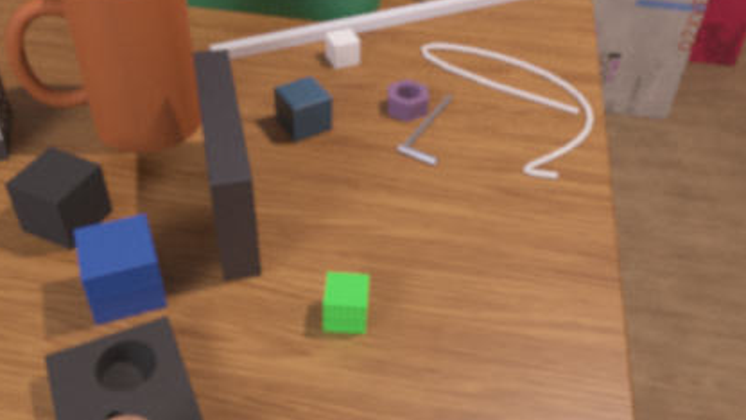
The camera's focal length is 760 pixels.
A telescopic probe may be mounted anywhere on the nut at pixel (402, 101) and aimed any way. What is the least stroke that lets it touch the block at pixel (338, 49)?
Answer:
about 2.0 inches
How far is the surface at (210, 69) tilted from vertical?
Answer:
about 90°
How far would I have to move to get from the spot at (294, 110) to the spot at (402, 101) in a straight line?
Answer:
about 2.9 inches
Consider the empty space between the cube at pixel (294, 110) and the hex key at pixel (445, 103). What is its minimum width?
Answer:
about 1.8 inches
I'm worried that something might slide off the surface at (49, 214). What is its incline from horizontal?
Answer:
about 90°
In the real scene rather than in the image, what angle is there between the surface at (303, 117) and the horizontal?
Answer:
about 90°
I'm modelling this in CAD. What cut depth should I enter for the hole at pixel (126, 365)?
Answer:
about 0.5 inches
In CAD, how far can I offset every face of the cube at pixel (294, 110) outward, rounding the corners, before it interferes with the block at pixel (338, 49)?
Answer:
about 2.0 inches
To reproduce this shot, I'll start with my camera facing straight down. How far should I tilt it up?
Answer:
about 46°
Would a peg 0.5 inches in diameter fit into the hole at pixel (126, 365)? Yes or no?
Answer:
yes
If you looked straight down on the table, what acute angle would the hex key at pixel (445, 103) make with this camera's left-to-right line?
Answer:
about 59°
